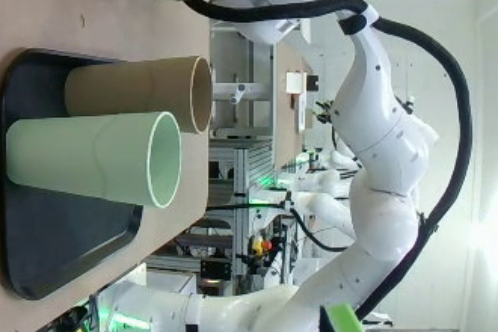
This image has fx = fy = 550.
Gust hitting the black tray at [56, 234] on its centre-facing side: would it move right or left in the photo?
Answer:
left
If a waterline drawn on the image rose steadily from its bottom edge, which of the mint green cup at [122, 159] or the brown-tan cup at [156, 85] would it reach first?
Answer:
the mint green cup
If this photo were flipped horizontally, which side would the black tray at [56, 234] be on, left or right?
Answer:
right
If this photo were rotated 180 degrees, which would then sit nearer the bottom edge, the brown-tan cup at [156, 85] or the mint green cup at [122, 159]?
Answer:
the brown-tan cup
